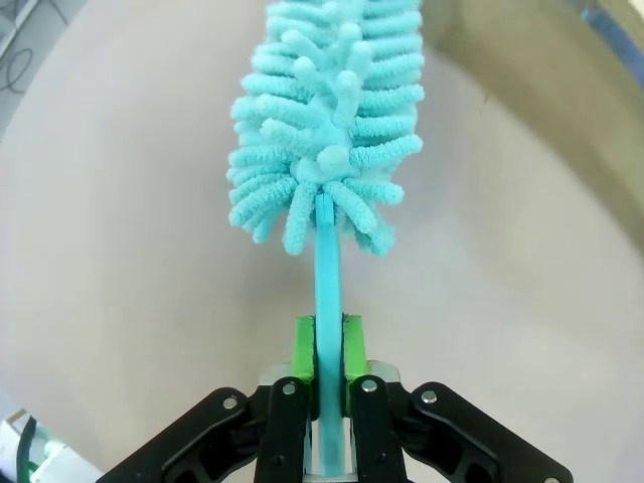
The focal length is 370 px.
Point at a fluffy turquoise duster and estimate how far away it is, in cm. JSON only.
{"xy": [325, 116], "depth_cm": 11.8}
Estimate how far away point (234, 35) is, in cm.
22.0
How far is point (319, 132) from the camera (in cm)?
11.8
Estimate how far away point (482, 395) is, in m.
0.252
